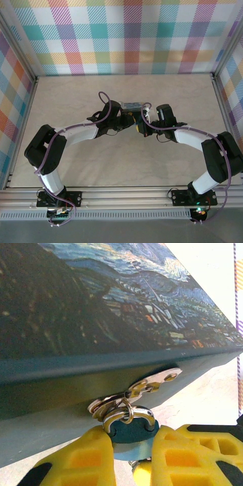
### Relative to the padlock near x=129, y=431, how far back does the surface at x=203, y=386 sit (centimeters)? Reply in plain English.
Along the optical axis, the surface at x=203, y=386 is offset behind the padlock near x=129, y=431 by 28.2 cm.

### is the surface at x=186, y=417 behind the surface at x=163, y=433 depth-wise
yep

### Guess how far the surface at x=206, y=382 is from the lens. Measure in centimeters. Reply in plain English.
In camera coordinates, the surface at x=206, y=382 has a depth of 37.7 cm.

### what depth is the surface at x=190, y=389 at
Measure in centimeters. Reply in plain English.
The surface at x=190, y=389 appears at a camera distance of 33.1 cm.

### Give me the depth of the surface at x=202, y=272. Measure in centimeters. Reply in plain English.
The distance from the camera to the surface at x=202, y=272 is 37.3 cm.

